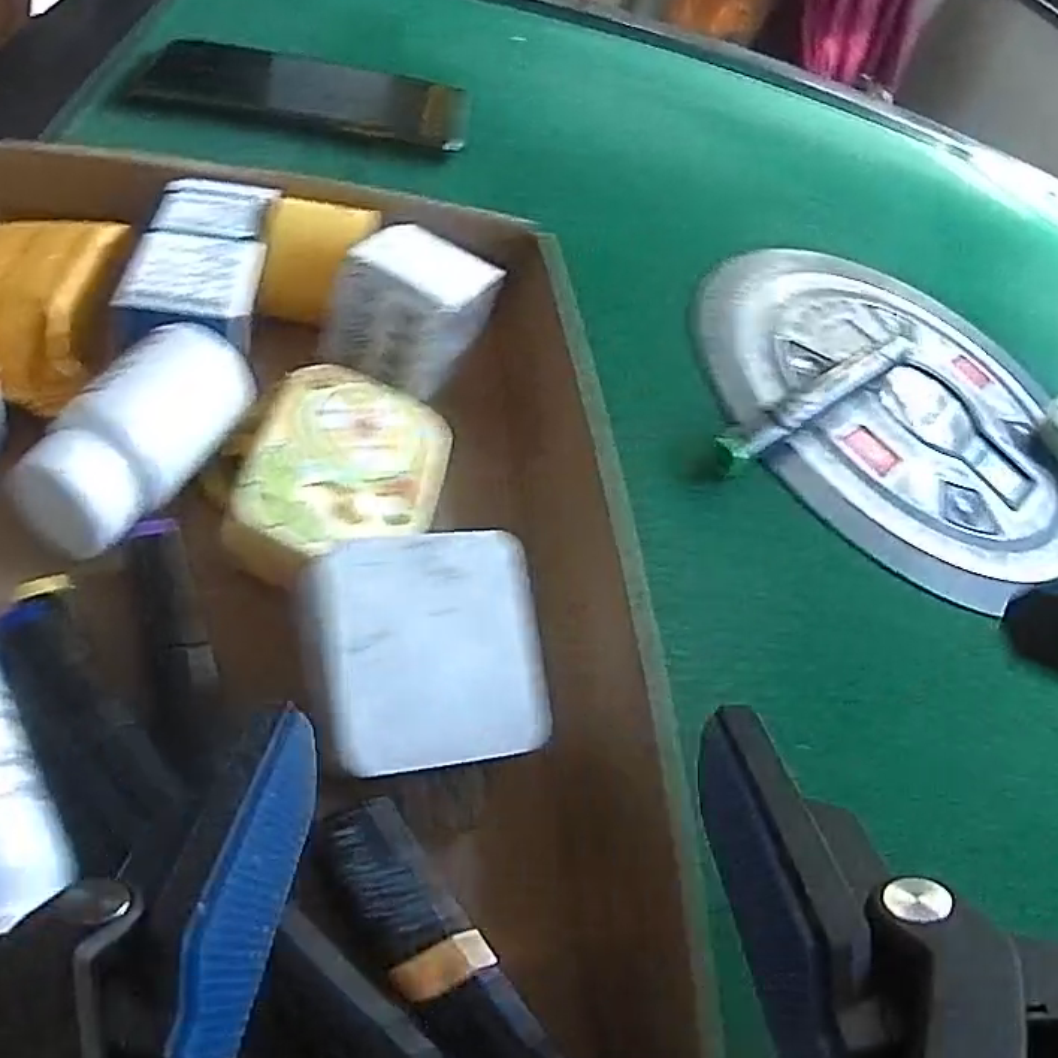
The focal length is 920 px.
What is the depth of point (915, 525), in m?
0.32
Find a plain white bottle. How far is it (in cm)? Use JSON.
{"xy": [135, 443], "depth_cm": 19.6}
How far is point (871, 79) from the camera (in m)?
1.21
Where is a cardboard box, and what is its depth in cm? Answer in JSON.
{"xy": [585, 516], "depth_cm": 23.6}
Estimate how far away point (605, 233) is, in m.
0.40
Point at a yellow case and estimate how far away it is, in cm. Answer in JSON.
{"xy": [344, 472], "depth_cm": 22.2}
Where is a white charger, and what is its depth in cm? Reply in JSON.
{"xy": [426, 652], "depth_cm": 18.4}
